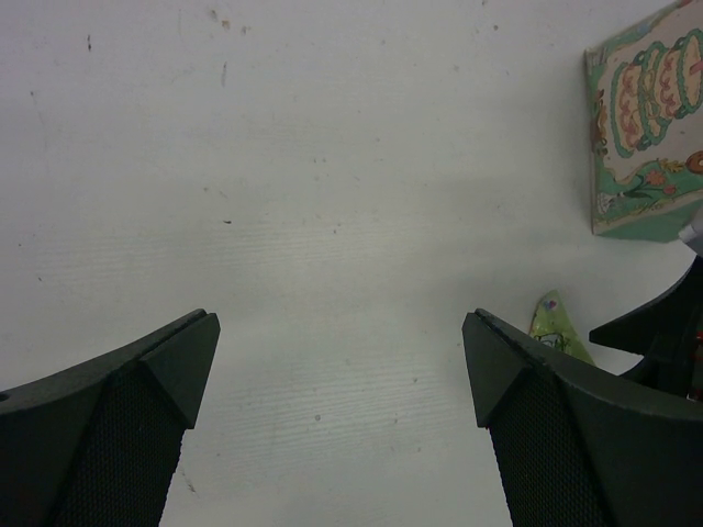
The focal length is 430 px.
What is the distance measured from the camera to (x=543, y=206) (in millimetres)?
424

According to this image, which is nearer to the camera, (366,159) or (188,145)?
(188,145)

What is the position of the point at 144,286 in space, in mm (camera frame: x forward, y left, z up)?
(296, 149, -13)

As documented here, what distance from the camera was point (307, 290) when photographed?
0.335 meters

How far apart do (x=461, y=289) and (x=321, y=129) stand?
0.184 metres

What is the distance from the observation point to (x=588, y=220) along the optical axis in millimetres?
442

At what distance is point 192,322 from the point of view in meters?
0.131

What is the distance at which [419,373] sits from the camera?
14.12 inches

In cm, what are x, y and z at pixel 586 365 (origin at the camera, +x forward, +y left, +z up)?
(9.4, -5.0, -2.2)

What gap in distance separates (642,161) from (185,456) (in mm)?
443

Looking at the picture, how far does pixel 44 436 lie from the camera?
6.8 centimetres

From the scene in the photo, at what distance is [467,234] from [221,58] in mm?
252

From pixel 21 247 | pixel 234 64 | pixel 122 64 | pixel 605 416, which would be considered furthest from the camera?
pixel 234 64

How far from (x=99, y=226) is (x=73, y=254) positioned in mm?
24

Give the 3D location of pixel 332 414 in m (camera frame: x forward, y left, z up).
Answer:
(0.330, 0.020, -0.114)

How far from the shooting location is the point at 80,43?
29.8 centimetres

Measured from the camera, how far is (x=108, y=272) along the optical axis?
28.9 cm

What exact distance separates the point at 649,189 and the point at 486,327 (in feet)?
1.125

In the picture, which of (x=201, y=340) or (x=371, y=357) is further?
(x=371, y=357)

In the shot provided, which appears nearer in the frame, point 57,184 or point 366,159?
point 57,184

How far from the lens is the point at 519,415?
102mm

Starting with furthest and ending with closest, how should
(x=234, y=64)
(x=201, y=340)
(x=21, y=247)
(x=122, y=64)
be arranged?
1. (x=234, y=64)
2. (x=122, y=64)
3. (x=21, y=247)
4. (x=201, y=340)

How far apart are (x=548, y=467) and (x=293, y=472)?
0.270 metres
